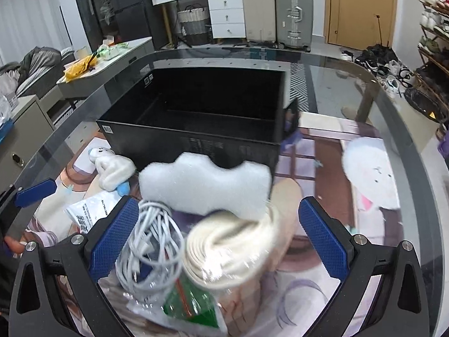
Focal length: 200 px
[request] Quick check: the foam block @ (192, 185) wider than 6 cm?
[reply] no
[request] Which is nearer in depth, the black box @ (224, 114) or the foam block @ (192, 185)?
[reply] That would be the foam block.
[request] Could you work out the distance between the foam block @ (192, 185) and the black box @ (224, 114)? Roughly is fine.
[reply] Close to 15 cm.
